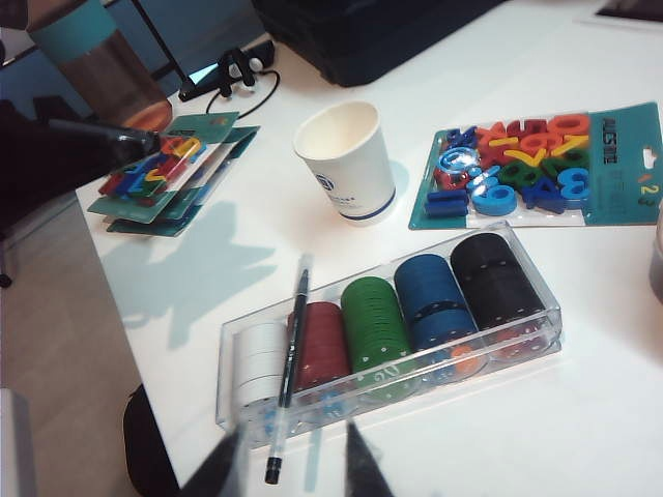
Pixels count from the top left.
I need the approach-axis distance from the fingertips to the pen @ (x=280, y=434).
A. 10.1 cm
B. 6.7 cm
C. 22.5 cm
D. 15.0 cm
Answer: A. 10.1 cm
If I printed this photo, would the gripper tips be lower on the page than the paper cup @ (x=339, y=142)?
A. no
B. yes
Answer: B. yes
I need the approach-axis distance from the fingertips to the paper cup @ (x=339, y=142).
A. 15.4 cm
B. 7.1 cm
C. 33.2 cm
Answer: C. 33.2 cm
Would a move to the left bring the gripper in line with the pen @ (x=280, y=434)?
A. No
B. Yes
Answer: B. Yes
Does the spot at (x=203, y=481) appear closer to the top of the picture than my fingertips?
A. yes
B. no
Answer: B. no
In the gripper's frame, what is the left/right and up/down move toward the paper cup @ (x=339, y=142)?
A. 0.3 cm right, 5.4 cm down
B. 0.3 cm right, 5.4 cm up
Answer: A. 0.3 cm right, 5.4 cm down
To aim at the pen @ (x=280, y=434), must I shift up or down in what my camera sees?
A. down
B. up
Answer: A. down
